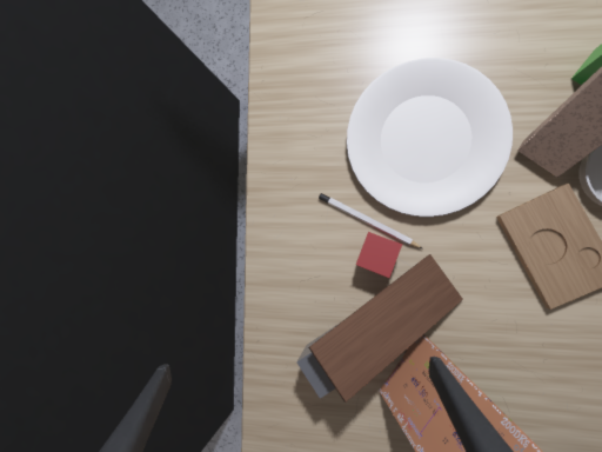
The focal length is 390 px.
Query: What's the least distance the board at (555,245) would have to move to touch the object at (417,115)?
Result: 29 millimetres.
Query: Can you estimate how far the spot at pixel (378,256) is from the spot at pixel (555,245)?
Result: 191 millimetres.
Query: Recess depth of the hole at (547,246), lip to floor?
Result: 4 millimetres.
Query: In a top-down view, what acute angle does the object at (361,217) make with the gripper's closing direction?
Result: 29 deg.
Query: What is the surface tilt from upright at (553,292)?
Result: 90 deg.
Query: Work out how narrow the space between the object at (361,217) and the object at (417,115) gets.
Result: 23 millimetres.
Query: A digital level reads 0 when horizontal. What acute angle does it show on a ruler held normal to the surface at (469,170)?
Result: 68 deg.
